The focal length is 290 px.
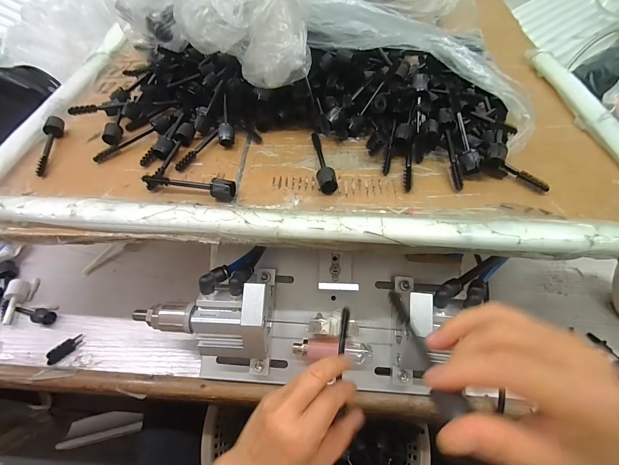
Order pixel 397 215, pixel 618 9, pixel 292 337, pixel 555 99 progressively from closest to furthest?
pixel 397 215
pixel 292 337
pixel 555 99
pixel 618 9

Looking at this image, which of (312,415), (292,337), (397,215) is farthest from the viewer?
(292,337)

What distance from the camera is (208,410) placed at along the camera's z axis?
1.434ft

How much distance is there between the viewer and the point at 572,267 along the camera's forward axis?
399 mm

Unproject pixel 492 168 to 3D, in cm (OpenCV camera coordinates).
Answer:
(17.2, -6.0, 27.4)

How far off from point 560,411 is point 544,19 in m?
1.141

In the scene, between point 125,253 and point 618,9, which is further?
point 618,9

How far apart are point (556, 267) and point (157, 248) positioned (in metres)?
0.559

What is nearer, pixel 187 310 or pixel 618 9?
pixel 187 310

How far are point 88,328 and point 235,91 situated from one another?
333 mm

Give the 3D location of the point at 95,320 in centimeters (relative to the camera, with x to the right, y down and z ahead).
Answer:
(-26.7, 11.0, 36.3)

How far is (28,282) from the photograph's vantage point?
0.379 metres

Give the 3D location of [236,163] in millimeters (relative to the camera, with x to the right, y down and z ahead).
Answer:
(-76, -72, 305)

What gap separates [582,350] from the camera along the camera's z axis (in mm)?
139

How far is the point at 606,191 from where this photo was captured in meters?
0.269

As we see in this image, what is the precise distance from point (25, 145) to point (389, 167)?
393 millimetres

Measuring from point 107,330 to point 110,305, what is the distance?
3.8 cm

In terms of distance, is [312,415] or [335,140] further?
[335,140]

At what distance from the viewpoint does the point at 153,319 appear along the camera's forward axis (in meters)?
0.284

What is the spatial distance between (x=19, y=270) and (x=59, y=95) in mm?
242

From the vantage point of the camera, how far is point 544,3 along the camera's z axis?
87.2 centimetres

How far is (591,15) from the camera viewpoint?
2.522 feet

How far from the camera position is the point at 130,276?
0.402m
